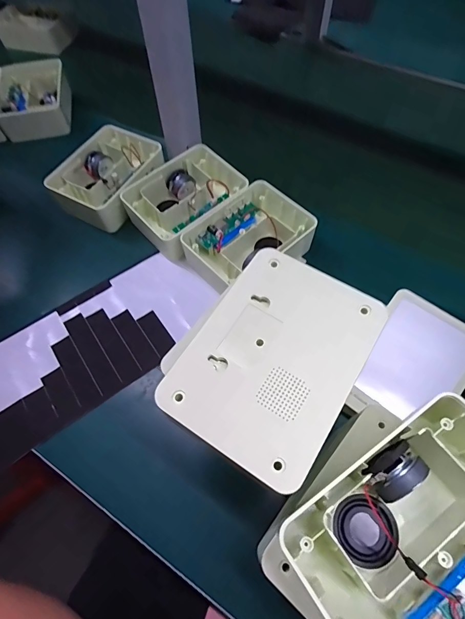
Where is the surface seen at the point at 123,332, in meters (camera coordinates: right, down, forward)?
(-0.133, 0.028, 0.439)

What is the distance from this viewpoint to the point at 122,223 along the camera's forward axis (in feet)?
1.65

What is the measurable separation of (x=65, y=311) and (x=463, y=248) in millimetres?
668

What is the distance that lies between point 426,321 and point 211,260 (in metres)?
0.26

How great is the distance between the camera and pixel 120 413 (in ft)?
1.28

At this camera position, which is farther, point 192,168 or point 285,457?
point 192,168

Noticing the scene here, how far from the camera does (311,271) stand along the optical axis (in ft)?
0.86

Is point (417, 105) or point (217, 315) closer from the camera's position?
point (217, 315)

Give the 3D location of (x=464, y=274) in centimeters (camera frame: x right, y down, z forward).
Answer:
(42.4, -6.4, 65.7)

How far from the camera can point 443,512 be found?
0.23 metres

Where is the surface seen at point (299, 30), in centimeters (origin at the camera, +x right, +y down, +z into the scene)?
(13.3, -55.6, 71.5)

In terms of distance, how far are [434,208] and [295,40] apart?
437mm

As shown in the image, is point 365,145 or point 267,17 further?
point 267,17

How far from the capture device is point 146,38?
39.4cm

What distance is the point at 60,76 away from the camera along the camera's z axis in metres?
0.60

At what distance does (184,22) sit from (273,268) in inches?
12.91

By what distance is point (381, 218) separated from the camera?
2.118ft

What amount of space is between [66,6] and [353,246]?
2.948ft

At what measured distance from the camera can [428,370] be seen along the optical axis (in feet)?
1.16

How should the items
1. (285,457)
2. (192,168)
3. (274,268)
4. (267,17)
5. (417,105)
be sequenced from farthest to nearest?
(267,17), (417,105), (192,168), (274,268), (285,457)

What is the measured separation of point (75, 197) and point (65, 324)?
0.18 metres

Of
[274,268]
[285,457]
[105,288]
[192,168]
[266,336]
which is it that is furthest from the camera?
[192,168]

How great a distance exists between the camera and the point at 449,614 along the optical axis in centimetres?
19.1
